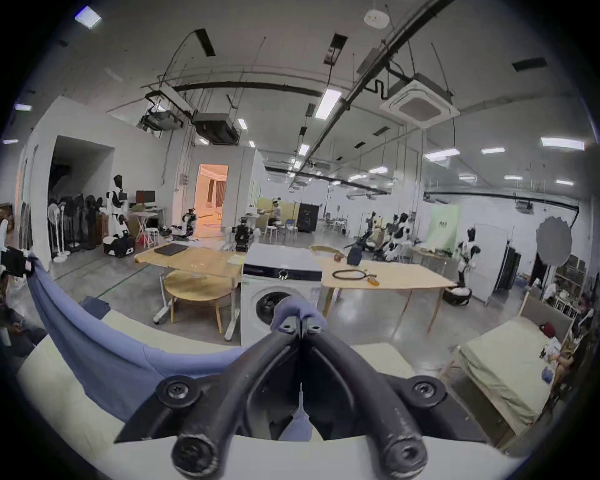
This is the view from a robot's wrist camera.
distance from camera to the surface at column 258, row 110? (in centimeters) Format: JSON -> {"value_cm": 606.2}
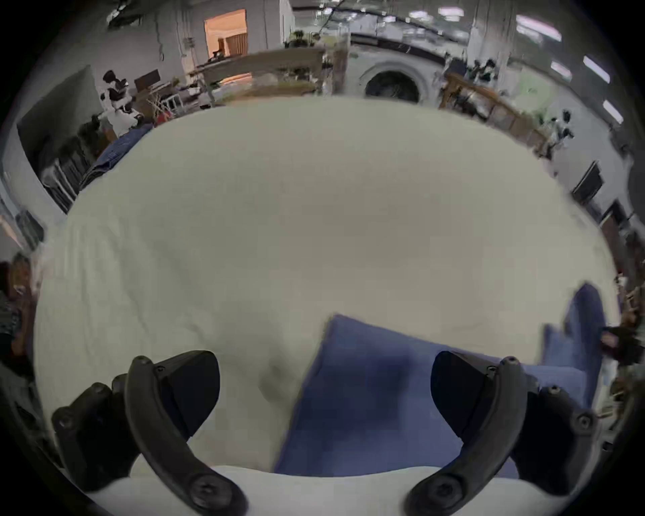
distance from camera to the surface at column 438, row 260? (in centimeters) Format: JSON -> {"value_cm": 18.6}
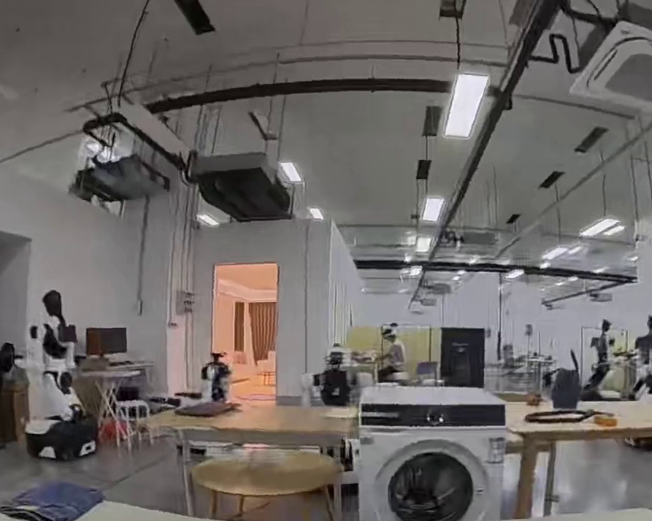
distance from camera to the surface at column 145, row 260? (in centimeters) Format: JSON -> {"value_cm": 647.0}
